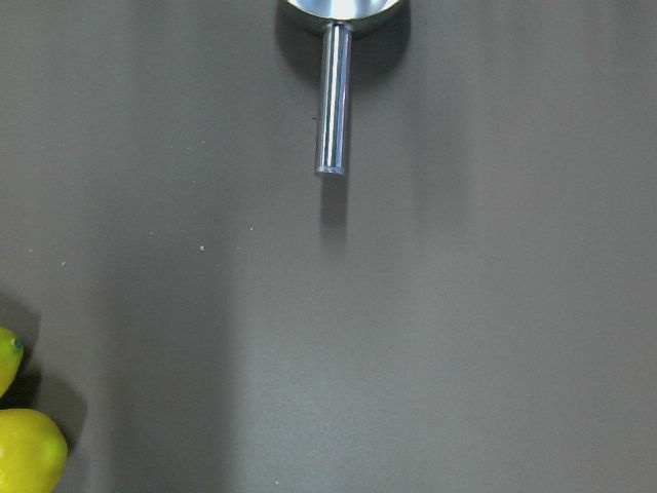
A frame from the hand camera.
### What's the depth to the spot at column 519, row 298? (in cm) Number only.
34.0

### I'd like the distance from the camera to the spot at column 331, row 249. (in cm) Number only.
33.8

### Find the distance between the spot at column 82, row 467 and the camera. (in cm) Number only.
33.5

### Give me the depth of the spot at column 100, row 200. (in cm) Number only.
33.4

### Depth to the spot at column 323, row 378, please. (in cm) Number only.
33.8

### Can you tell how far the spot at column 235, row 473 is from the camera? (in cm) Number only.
33.7

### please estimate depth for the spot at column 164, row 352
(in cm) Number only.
33.6

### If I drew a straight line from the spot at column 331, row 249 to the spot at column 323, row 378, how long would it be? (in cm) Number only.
9.2

